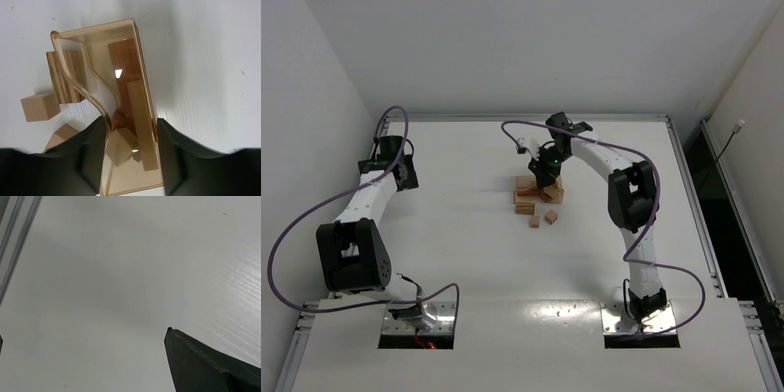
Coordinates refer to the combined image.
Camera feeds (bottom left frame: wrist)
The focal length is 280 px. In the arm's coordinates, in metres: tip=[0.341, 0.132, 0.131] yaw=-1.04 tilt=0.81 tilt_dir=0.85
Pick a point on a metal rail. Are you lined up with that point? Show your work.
Metal rail: at (10, 236)
Where the gripper would land if it went straight down: (126, 304)
Offset right in the picture ≈ -0.135 m
Offset up in the picture ≈ 0.071 m
Picture right, in the arm's axes = (cos(yaw), sin(yaw)) = (cos(-1.04), sin(-1.04)) = (0.506, -0.862)
Picture up, in the arm's axes = (-sin(yaw), cos(yaw)) = (0.862, 0.506)
Move = offset right · picture right + offset up · picture up = -0.135 · (0.506, -0.862) + 0.071 · (0.862, 0.506) = (-0.007, 0.152) m
Goal = tip + move = (0.341, 0.132) + (-0.007, 0.152) = (0.334, 0.284) m
Length of the move = √((-0.007)² + 0.152²) = 0.152 m
Lined up (within 0.02 m)? 0.152 ≥ 0.02, so no
